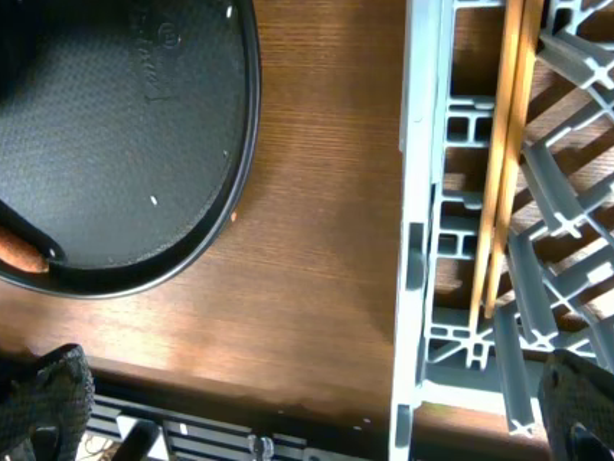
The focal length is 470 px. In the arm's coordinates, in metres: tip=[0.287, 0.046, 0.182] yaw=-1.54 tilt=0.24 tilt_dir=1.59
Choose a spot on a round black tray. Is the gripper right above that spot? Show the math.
Round black tray: pixel (108, 170)
Where the gripper would land: (391, 126)
Offset right in the image ≈ -0.191 m
Offset up in the image ≈ -0.045 m
Image right, in the arm's axes = (cos(yaw), sin(yaw)) = (cos(-1.54), sin(-1.54)) = (0.031, -1.000)
Image up, in the arm's axes = (-sin(yaw), cos(yaw)) = (1.000, 0.031)
Move = offset right × image right + offset up × image up = -0.191 × (0.031, -1.000) + (-0.045) × (1.000, 0.031) = (-0.051, 0.190) m
Target = tip + move = (0.287, 0.046) + (-0.051, 0.190) = (0.236, 0.236) m
Length of the move = √((-0.051)² + 0.190²) = 0.197 m
Lined up (within 0.02 m)? 0.197 ≥ 0.02, so no
